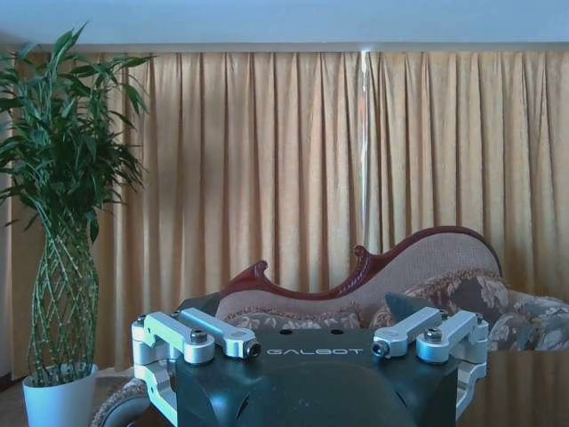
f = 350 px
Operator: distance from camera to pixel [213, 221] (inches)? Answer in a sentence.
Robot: Pixel [213, 221] lies at roughly 99.8 inches from the camera.
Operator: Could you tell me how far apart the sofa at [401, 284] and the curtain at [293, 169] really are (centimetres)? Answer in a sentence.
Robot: The actual distance between the sofa at [401, 284] and the curtain at [293, 169] is close to 110.2 centimetres.
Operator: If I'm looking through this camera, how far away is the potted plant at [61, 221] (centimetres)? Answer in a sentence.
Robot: The z-distance from the camera to the potted plant at [61, 221] is 179.3 centimetres.
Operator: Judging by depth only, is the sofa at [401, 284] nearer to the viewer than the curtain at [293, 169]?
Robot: Yes
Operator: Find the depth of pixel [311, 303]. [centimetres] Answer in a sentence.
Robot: The depth of pixel [311, 303] is 190.5 centimetres.
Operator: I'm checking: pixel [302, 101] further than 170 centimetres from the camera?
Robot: Yes
